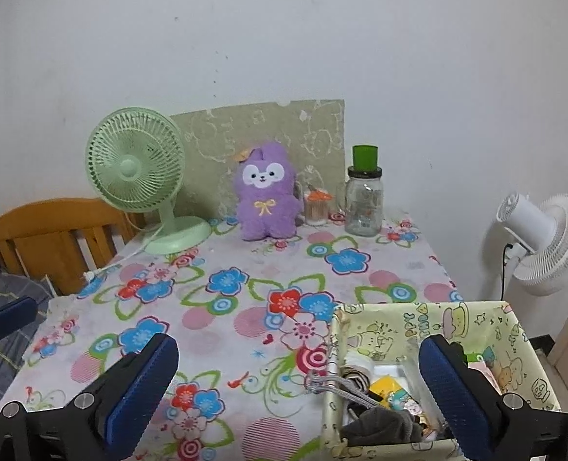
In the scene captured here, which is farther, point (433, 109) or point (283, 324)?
point (433, 109)

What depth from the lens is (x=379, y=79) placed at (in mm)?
615

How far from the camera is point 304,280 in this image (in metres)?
0.500

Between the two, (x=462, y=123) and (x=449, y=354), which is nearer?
(x=449, y=354)

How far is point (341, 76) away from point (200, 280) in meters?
0.539

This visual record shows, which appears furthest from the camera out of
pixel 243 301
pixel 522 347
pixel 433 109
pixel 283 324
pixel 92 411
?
pixel 433 109

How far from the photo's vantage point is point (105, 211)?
0.757m

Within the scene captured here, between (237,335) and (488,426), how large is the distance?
14.63 inches

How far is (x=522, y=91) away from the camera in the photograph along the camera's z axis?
22.05 inches

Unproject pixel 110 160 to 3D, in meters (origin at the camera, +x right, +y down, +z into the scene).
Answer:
(-0.332, -0.140, 0.495)

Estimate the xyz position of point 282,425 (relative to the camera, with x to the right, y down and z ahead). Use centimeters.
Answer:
(-0.3, 20.0, 26.2)

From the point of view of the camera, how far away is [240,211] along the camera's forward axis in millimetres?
649

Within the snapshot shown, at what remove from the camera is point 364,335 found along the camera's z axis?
0.944 feet

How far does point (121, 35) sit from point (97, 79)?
139mm

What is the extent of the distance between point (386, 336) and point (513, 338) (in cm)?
13.8

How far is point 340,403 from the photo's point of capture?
0.197 metres

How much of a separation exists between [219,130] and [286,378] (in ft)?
1.918

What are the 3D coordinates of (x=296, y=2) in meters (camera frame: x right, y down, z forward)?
(0.021, -0.533, 0.547)

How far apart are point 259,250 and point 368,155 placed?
0.949 ft

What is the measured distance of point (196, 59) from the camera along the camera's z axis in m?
0.619

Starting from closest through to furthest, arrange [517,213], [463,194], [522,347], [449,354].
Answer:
1. [449,354]
2. [522,347]
3. [517,213]
4. [463,194]

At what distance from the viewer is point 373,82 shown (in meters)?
0.619

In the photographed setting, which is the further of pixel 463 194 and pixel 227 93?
pixel 463 194
